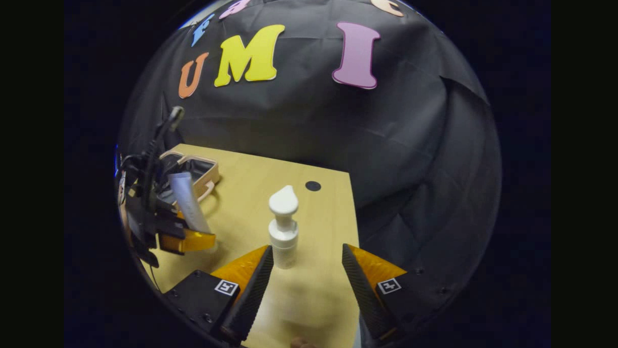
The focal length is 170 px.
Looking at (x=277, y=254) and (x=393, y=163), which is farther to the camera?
(x=393, y=163)

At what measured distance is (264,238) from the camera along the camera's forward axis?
1.190 feet

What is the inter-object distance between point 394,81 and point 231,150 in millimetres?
838

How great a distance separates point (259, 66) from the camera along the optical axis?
18.91 inches

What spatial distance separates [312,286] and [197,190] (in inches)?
17.29

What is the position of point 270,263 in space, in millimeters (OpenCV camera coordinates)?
(-37, 97, 126)

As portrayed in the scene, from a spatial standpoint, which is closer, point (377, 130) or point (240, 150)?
point (377, 130)

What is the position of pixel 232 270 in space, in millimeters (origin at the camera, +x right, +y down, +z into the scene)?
(-58, 83, 90)

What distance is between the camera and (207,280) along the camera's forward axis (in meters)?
0.062

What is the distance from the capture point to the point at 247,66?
1.585 ft

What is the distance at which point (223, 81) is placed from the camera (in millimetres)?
537

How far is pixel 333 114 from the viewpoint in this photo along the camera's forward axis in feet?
1.838

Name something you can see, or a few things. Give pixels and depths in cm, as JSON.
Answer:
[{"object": "pump bottle", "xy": [284, 228], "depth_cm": 21.8}, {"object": "tube", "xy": [188, 203], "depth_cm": 19.6}, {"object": "open suitcase", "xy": [198, 170], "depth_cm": 53.5}]

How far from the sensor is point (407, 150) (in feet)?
1.929

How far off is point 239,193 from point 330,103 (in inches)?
19.03

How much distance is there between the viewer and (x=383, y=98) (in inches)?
19.32

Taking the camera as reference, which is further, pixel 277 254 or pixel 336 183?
pixel 336 183

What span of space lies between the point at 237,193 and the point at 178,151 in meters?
0.650
